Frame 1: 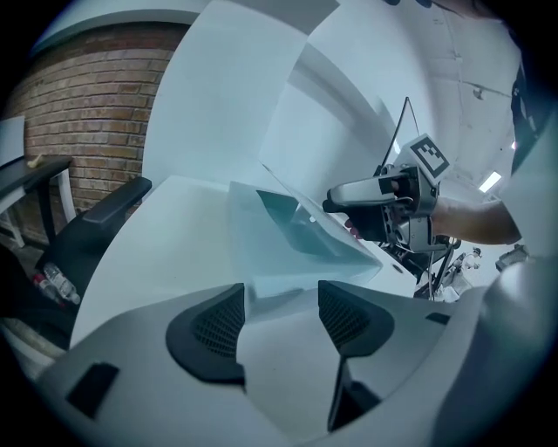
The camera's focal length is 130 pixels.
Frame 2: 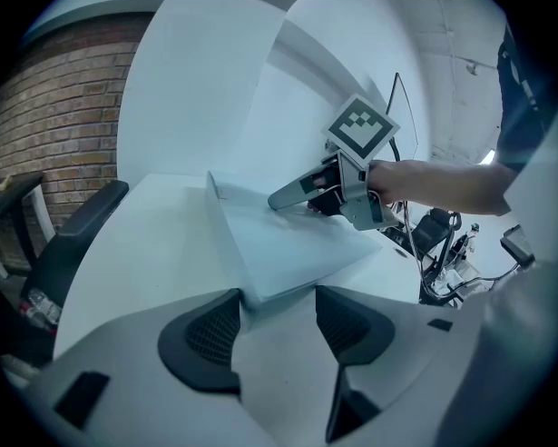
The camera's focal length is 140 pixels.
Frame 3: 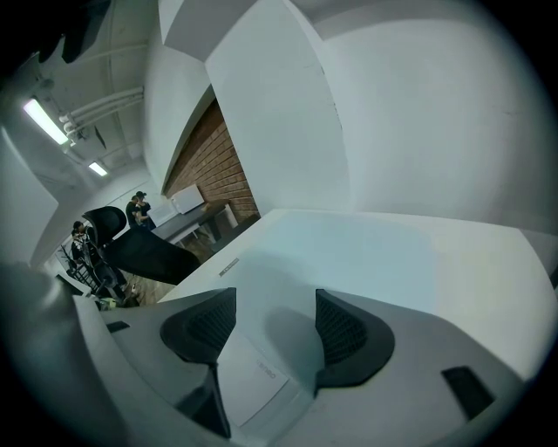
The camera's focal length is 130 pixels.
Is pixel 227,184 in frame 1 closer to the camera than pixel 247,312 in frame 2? No
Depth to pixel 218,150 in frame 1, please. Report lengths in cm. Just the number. 40.4
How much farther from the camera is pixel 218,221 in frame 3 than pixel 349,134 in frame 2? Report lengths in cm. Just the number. 109.3
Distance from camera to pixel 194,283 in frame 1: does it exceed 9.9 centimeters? Yes
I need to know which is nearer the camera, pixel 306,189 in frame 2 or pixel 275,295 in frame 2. pixel 275,295 in frame 2
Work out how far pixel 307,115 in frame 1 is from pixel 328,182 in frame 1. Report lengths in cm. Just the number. 49.8
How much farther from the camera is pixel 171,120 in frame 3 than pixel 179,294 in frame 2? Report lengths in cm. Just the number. 67.0
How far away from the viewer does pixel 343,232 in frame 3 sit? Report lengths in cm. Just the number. 28.0
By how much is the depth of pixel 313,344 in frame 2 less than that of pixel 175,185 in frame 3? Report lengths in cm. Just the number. 198.5
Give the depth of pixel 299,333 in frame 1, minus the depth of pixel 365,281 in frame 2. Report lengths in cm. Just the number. -8.5
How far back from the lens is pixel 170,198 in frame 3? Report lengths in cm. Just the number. 146.4
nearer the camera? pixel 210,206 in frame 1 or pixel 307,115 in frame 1 pixel 210,206 in frame 1
